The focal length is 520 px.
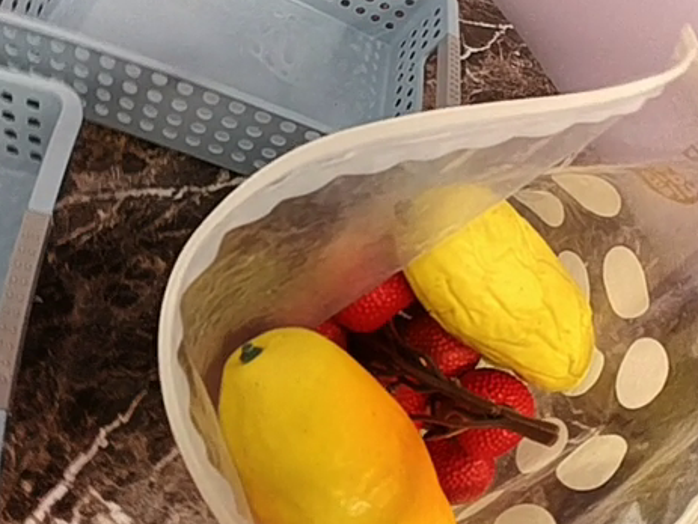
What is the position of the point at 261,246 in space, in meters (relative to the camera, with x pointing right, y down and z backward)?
(-0.018, -0.003, -0.103)

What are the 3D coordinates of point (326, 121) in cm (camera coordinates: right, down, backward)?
(-1.7, -10.5, -37.8)

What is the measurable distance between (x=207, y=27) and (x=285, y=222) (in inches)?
12.65

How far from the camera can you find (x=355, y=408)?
13.5cm

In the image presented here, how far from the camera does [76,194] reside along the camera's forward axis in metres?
0.27

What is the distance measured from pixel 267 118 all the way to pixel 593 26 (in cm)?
51.6

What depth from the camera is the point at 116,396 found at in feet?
0.82

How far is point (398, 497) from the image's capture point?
0.13 m

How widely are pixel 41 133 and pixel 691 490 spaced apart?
0.30 m

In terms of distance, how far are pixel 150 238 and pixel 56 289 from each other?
0.207ft

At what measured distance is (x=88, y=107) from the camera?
272 mm

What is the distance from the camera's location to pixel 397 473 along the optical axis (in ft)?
0.43

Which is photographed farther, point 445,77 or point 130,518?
point 445,77

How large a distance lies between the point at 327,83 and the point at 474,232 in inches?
10.56

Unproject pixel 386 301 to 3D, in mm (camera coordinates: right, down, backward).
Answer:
(14, 15, -190)

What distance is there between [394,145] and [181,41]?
31.5 centimetres

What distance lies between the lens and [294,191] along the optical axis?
91mm

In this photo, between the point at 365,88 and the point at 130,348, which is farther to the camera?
the point at 365,88

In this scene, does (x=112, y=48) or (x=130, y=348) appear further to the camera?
(x=130, y=348)

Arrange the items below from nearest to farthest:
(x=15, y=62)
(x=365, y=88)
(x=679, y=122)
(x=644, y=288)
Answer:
(x=679, y=122)
(x=644, y=288)
(x=15, y=62)
(x=365, y=88)

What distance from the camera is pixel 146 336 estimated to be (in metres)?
0.27

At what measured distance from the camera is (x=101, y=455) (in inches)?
9.21

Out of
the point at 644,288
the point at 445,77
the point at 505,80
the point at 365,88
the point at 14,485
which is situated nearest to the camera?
the point at 644,288
